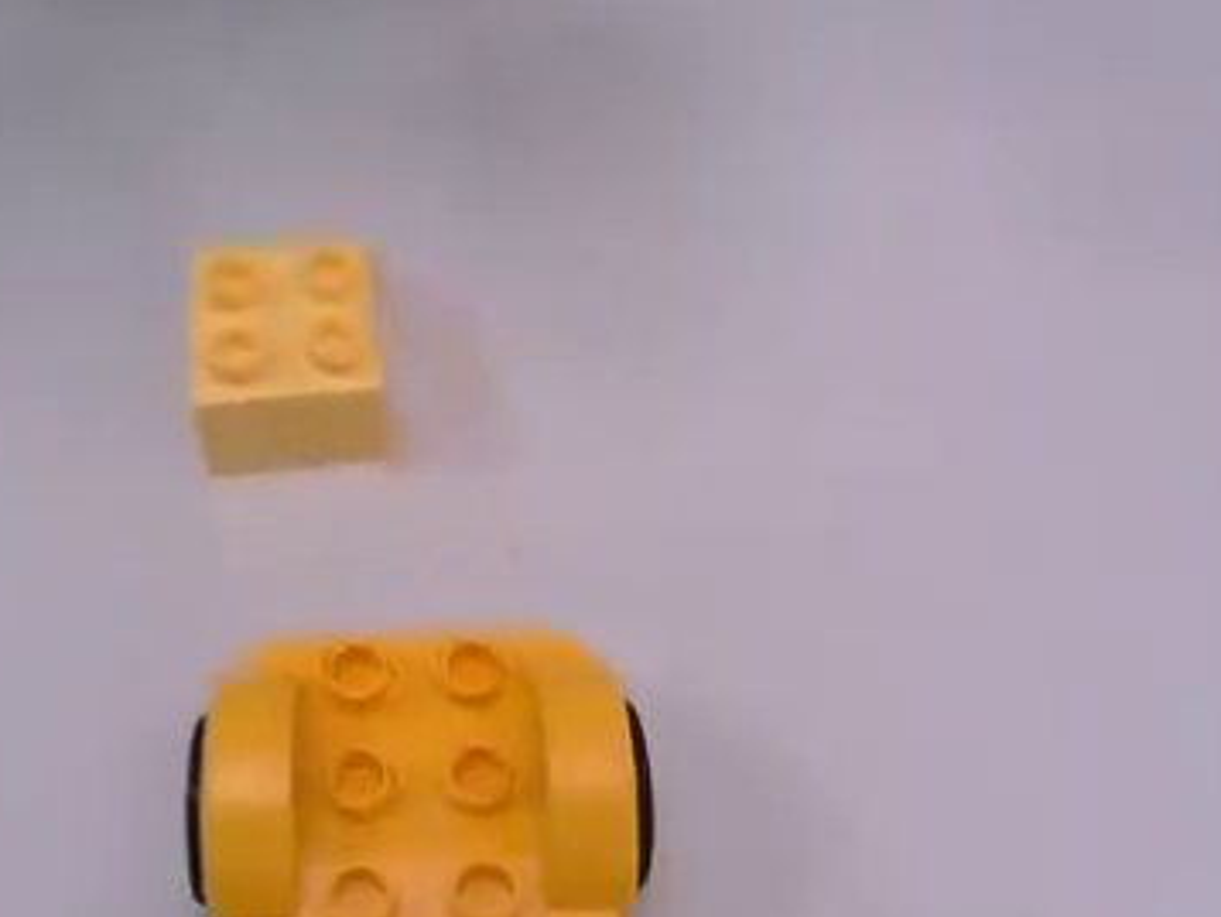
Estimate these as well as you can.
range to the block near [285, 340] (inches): 9
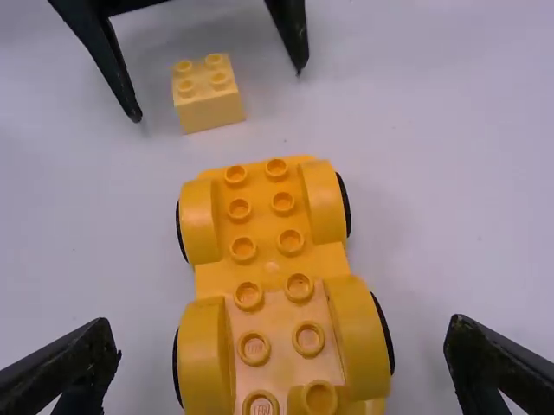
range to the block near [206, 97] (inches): 6
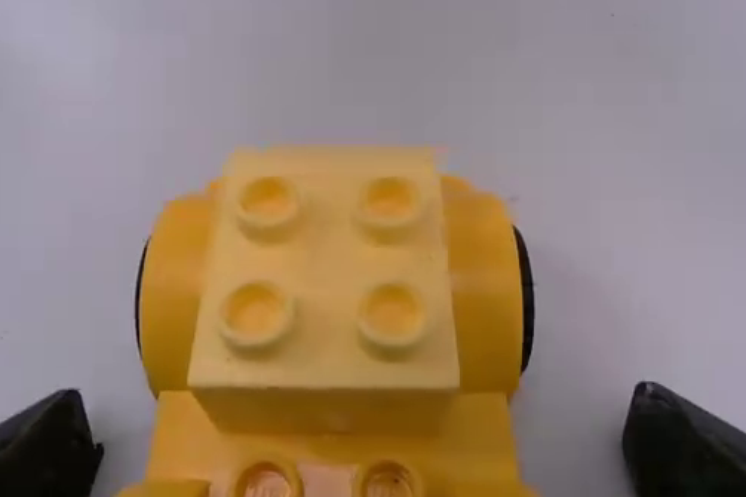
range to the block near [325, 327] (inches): 3
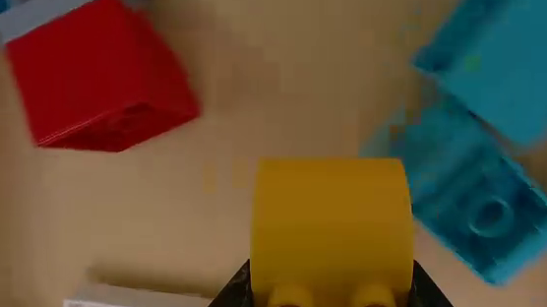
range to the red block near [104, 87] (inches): 4
